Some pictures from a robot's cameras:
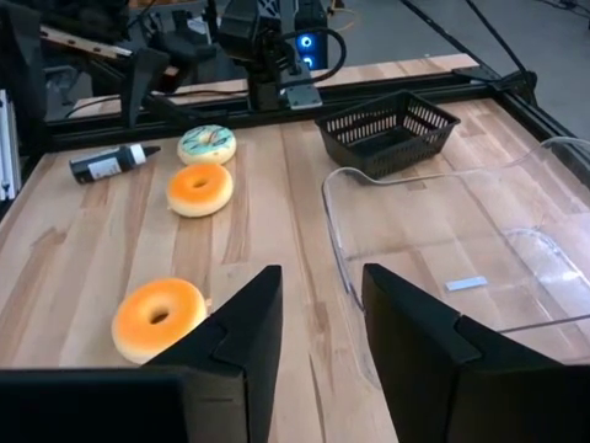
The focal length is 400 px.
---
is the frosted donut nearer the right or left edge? left
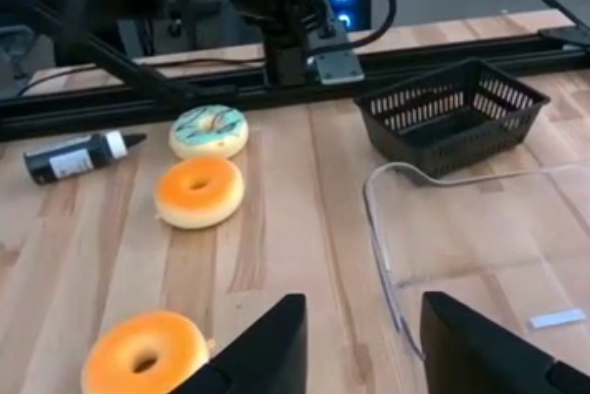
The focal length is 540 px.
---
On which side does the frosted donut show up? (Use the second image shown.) left
